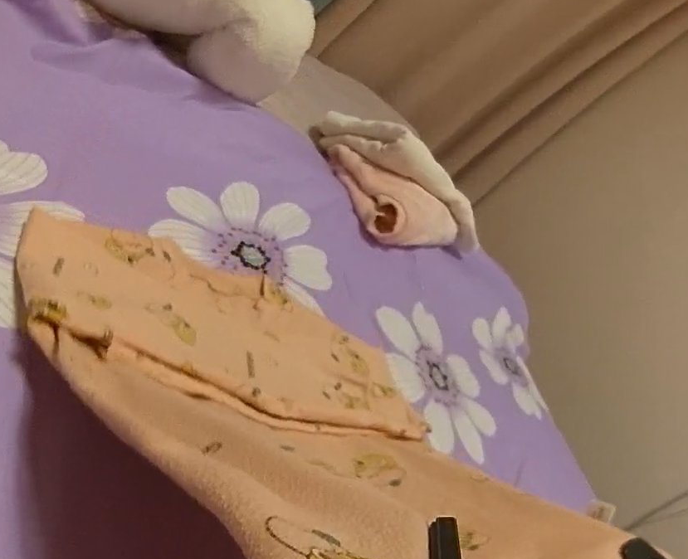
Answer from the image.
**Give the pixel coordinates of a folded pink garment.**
(x=401, y=190)

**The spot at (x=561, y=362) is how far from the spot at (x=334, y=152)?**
~91.6 cm

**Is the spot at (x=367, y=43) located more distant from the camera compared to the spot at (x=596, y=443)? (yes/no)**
Yes.

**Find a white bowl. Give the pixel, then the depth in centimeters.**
I'd need a view that shows the white bowl, and this one doesn't.

